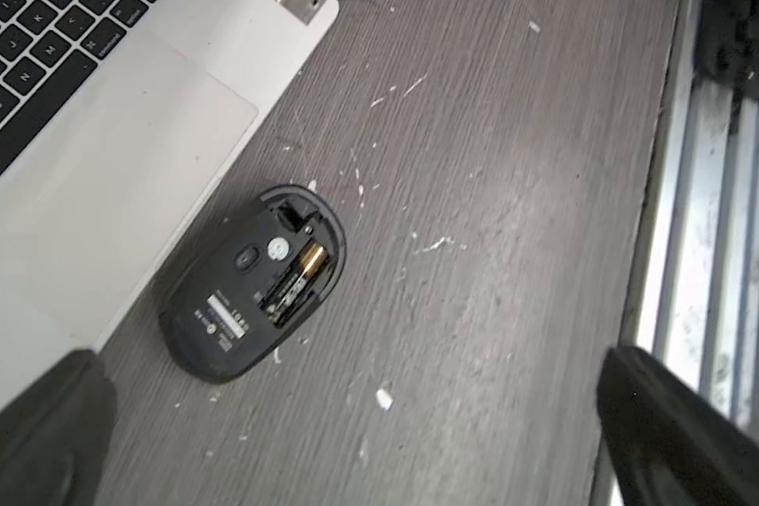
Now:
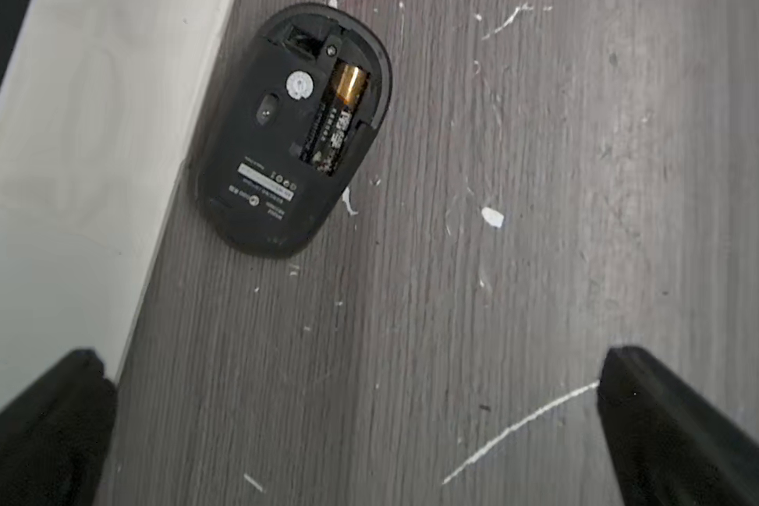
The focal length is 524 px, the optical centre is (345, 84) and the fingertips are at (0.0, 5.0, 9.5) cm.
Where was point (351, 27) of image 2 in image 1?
[325, 214]
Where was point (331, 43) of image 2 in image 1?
[310, 224]
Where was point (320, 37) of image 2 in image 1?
[303, 215]
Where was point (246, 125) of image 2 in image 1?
[225, 265]
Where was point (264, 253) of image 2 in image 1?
[198, 374]
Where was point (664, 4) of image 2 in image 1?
[540, 273]
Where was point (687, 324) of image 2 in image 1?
out of view
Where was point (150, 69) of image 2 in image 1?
[156, 184]
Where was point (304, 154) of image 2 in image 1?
[261, 303]
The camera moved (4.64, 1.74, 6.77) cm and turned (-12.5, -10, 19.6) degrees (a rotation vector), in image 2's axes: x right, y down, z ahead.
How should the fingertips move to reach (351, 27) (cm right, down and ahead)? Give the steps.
Same point in image 1: (325, 214)
Lens distortion: small
Without the rotation = (325, 214) rotated by (12.5, 10, -19.6) degrees = (440, 84)
Parallax in x = 440 − 351 = 89 px
Pixels from centre = 440 − 345 = 95 px
Depth = (focal length × move right − pixels from centre × move ahead) ÷ parallax = (524 × 4.64 − 95 × 6.77) ÷ 89 = (2431.36 − 643.15) ÷ 89 = 1788.21 ÷ 89 = 20.1 cm
Right of the camera ≈ 0.2 cm
Down from the camera ≈ -2.0 cm
From the fingertips = (right, down, depth) − fingertips = (0.2, -2.0, 20.1) − (0.0, 5.0, 9.5) = (0.2, -7.0, 10.6) cm
If I closed now, would that point be between the fingertips? no
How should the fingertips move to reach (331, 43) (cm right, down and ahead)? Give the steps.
Same point in image 1: (310, 224)
Lens distortion: small
Without the rotation = (310, 224) rotated by (12.5, 10, -19.6) degrees = (429, 97)
Parallax in x = 429 − 331 = 98 px
Pixels from centre = 429 − 345 = 84 px
Depth = (focal length × move right − pixels from centre × move ahead) ÷ parallax = (524 × 4.64 − 84 × 6.77) ÷ 98 = (2431.36 − 568.68) ÷ 98 = 1862.68 ÷ 98 = 19.0 cm
Right of the camera = (x − centre x) × depth ÷ focal length = (331 − 345) × 19.0 ÷ 524 = -0.5 cm
Down from the camera = (y − centre y) × depth ÷ focal length = (43 − 84) × 19.0 ÷ 524 = -1.5 cm
From the fingertips = (right, down, depth) − fingertips = (-0.5, -1.5, 19.0) − (0.0, 5.0, 9.5) = (-0.5, -6.5, 9.5) cm
If I closed now, would that point be between the fingertips? no
